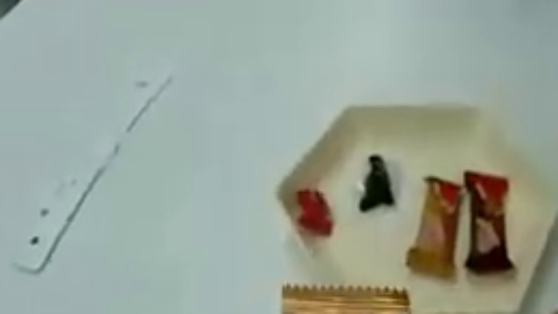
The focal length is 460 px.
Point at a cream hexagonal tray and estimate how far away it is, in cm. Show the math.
Position in the image: (423, 140)
Opposite edges: (308, 150), (541, 254)
Apparent span = sqrt((541 - 308)^2 + (254 - 150)^2) = 255 px
True span: about 20.3 cm
Depth = focal length * true span / apparent span = 460 * 20.3 / 255 = 36.6 cm
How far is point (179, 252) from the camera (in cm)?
36.5
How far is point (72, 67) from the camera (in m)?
0.567
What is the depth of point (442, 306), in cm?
31.0
